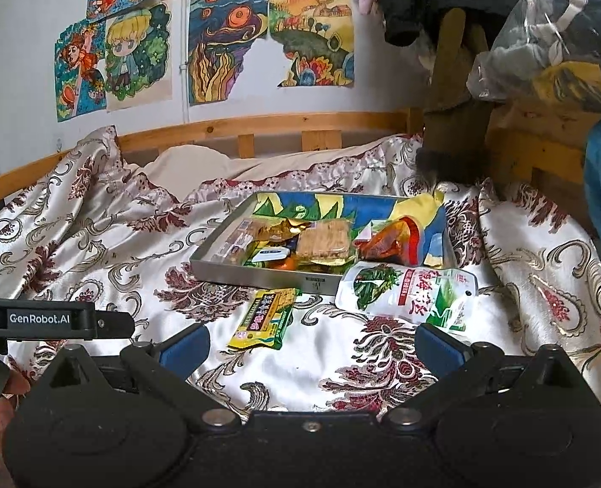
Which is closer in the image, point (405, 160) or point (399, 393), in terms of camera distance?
point (399, 393)

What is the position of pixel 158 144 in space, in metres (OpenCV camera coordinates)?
(-0.443, -0.308, 0.883)

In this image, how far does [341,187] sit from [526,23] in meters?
0.523

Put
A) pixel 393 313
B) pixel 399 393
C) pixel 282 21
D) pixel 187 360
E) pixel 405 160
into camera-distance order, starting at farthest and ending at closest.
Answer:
pixel 282 21 → pixel 405 160 → pixel 393 313 → pixel 399 393 → pixel 187 360

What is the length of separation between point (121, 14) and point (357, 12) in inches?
31.01

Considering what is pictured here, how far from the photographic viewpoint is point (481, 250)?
0.394 meters

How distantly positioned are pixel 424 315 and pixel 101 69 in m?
1.173

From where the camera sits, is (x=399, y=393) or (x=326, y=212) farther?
(x=326, y=212)

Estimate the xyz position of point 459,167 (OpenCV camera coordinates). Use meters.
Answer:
(0.303, -0.148, 0.542)

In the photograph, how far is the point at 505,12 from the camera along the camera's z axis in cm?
37.9

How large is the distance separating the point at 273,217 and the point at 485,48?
53.9 cm

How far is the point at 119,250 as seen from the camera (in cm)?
47.1

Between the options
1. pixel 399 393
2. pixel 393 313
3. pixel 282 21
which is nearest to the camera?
pixel 399 393

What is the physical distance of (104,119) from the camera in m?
0.879

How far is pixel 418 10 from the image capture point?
0.481 m

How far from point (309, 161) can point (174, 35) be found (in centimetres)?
61.6

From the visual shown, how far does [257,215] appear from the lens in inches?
23.61

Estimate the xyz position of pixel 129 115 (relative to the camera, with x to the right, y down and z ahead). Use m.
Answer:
(-0.574, -0.429, 0.885)

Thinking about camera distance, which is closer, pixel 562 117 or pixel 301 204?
pixel 562 117

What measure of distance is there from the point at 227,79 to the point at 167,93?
0.202 m

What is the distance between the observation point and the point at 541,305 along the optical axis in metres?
0.214

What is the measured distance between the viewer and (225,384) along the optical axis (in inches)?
10.09

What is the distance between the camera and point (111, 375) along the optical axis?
0.074 metres
